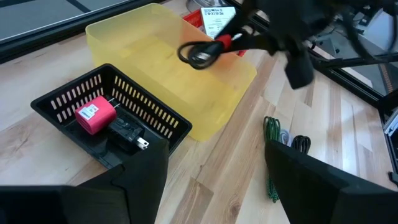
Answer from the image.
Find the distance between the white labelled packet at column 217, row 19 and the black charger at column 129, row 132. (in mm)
I'd say 347 mm.

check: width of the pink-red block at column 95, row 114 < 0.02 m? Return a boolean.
false

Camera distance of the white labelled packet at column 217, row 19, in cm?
Roughly 46.9 cm from the viewpoint.

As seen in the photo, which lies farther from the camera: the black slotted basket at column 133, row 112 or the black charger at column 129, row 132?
The farther one is the black slotted basket.

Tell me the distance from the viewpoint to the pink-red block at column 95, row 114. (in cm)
25.8 cm.

